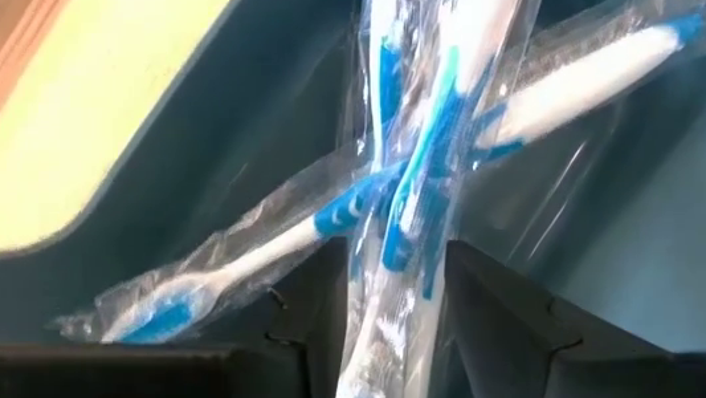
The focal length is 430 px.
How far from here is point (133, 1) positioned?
17.0 centimetres

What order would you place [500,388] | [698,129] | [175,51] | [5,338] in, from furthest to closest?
1. [175,51]
2. [698,129]
3. [5,338]
4. [500,388]

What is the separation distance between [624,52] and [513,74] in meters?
0.031

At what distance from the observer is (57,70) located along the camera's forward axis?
6.71 inches

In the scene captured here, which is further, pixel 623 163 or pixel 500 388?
pixel 623 163

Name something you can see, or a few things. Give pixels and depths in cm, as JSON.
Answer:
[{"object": "wrapped blue-and-white toothbrush", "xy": [429, 175], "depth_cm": 10.7}]

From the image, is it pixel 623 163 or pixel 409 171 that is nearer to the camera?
pixel 409 171

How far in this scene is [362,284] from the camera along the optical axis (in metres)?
0.117

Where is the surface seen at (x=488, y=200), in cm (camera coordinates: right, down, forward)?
(4.8, 0.1, 15.2)

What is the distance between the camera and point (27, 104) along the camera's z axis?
171mm

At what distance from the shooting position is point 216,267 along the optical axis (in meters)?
0.114

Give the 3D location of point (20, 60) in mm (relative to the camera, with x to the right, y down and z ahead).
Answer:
(-133, -56, 171)

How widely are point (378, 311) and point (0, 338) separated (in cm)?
9.1

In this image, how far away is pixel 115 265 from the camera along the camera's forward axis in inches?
5.00

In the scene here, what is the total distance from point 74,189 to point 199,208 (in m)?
0.058

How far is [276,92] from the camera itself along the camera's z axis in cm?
15.1

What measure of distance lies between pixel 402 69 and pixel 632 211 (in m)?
0.094

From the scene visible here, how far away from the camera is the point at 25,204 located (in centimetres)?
17.0
